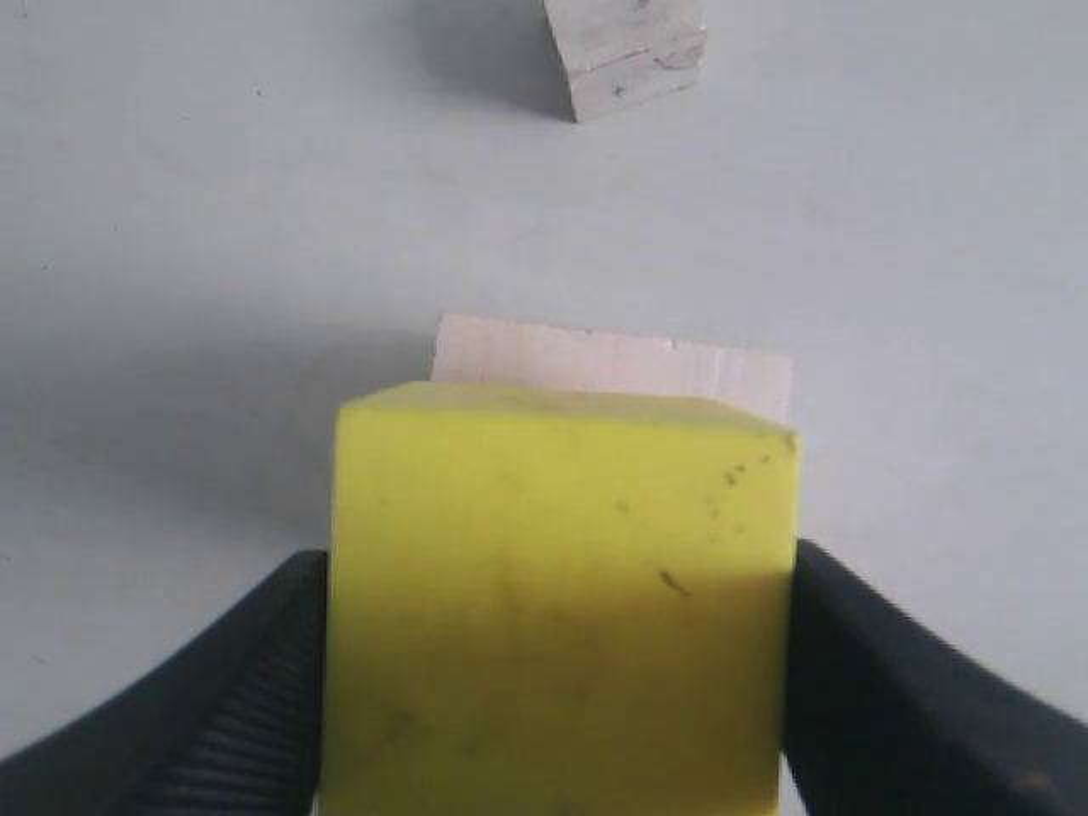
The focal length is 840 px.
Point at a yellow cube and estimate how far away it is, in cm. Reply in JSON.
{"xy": [565, 565], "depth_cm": 9.8}
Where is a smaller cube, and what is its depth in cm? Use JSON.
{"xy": [629, 51], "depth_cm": 22.7}
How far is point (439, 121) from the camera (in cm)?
27.3
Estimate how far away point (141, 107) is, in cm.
28.4
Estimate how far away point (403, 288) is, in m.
0.272
